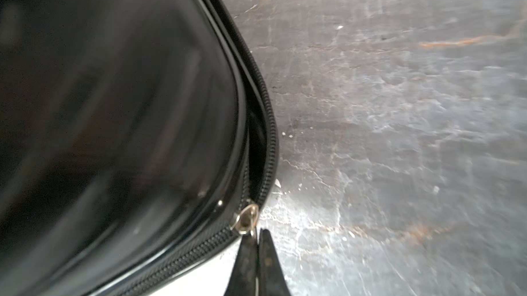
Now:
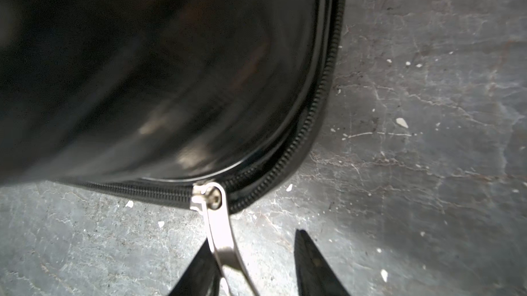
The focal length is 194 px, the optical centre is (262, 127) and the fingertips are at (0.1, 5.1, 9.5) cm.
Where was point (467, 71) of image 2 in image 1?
[320, 143]
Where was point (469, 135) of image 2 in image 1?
[319, 194]
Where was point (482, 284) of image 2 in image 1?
out of view
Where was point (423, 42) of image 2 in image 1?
[294, 117]
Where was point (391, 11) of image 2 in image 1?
[275, 89]
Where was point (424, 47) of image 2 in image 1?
[295, 121]
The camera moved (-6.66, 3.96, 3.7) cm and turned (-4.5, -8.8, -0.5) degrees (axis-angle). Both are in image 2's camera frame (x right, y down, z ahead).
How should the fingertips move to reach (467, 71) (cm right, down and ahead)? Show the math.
In image 1: (320, 143)
Lens distortion: small
Corrected for the turn = (320, 143) rotated by (4.5, 8.8, 0.5) degrees = (354, 129)
Parallax in x = 354 - 467 = -113 px
Pixels from centre = 354 - 262 = 92 px
Depth = (focal length * move right - pixels from centre * move ahead) / parallax = (194 * (-6.66) - 92 * 3.7) / (-113) = (-1292.04 - 340.4) / (-113) = -1632.44 / (-113) = 14.4 cm
Right of the camera ≈ 15.3 cm
Down from the camera ≈ -3.9 cm
From the fingertips = (right, down, depth) - fingertips = (15.3, -3.9, 14.4) - (0.1, 5.1, 9.5) = (15.2, -9.0, 4.9) cm
Between the fingers? no
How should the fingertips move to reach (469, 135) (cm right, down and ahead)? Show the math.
In image 1: (319, 194)
Lens distortion: small
Corrected for the turn = (319, 194) rotated by (4.5, 8.8, 0.5) degrees = (351, 181)
Parallax in x = 351 - 469 = -118 px
Pixels from centre = 351 - 262 = 89 px
Depth = (focal length * move right - pixels from centre * move ahead) / parallax = (194 * (-6.66) - 89 * 3.7) / (-118) = (-1292.04 - 329.3) / (-118) = -1621.34 / (-118) = 13.7 cm
Right of the camera = (x - centre x) * depth / focal length = (469 - 262) * 13.7 / 194 = 14.6 cm
Down from the camera = (y - centre y) * depth / focal length = (135 - 127) * 13.7 / 194 = 0.6 cm
From the fingertips = (right, down, depth) - fingertips = (14.6, 0.6, 13.7) - (0.1, 5.1, 9.5) = (14.5, -4.5, 4.2) cm
Between the fingers? no
